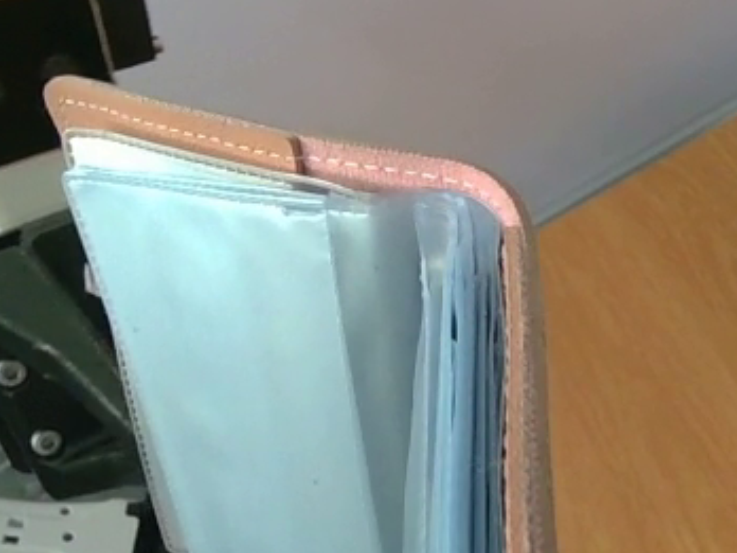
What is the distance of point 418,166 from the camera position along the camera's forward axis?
103 millimetres

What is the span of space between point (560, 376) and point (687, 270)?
4.94 inches

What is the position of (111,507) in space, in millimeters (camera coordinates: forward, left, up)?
(514, 154, -139)

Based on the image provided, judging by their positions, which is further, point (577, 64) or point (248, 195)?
point (577, 64)

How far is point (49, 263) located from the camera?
0.700 feet

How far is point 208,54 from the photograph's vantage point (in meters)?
0.654

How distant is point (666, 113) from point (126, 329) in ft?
2.296

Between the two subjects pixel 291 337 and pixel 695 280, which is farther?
pixel 695 280

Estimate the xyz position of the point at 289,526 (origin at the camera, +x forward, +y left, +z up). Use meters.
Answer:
(0.144, 0.014, -0.043)

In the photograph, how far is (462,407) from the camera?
8.3 centimetres

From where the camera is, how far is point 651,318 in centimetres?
59.9

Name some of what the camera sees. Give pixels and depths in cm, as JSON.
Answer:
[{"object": "holder", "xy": [522, 439], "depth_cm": 7.6}, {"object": "cards", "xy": [456, 460], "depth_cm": 7.9}]

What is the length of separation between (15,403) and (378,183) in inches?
5.91

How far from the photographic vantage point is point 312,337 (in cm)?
12.2

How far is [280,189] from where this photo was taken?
4.53 inches

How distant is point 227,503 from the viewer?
0.153m

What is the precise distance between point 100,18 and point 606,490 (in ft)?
1.436

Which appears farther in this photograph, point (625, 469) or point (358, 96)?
point (358, 96)
